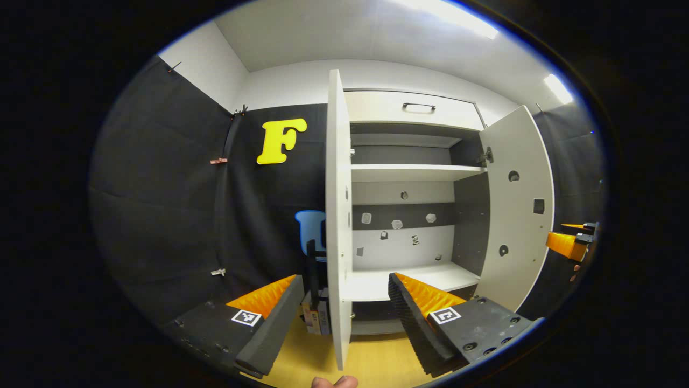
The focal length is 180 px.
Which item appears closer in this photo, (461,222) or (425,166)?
(425,166)

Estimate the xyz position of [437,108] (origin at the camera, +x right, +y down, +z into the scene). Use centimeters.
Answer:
(30.7, -34.6, 46.5)

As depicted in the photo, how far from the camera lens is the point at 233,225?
0.77m

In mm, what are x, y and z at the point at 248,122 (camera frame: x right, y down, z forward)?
(-651, -557, 899)

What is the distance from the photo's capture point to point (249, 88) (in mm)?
996

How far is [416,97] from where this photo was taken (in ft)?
1.58

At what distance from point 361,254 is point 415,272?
275 millimetres

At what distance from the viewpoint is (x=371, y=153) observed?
0.78 meters

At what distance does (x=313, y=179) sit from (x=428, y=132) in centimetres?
59.6

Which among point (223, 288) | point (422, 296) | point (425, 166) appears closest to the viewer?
point (422, 296)

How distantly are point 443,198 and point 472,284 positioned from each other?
1.562ft

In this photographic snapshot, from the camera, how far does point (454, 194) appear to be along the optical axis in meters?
0.73

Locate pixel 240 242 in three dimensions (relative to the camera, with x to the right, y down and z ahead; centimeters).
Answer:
(-57.6, 27.4, 77.2)

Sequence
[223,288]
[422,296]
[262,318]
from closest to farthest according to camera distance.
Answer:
[262,318] → [422,296] → [223,288]

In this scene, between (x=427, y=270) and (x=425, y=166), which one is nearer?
(x=425, y=166)

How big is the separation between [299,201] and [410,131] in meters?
0.64

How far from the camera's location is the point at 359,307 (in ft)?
1.91

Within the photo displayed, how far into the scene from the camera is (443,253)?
0.74 m

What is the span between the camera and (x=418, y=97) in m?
0.48

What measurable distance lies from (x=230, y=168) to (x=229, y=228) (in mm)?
369

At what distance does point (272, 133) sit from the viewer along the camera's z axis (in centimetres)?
90.5

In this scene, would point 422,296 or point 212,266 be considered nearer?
point 422,296

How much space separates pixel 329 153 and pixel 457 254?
78.1cm
